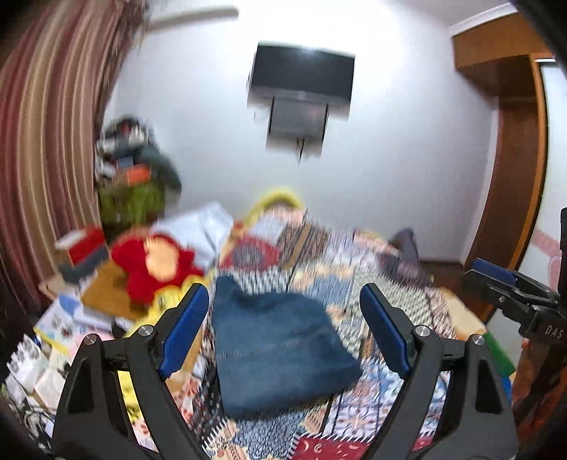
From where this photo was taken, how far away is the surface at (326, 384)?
approximately 0.26 m
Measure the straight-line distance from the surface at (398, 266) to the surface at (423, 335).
approximately 0.76 m
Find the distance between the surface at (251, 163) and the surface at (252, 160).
approximately 0.03 m
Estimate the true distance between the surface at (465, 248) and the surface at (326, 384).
approximately 2.52 m
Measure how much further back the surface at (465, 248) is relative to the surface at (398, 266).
approximately 1.11 m
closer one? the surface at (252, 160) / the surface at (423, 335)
the surface at (423, 335)
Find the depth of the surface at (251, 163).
approximately 1.59 m
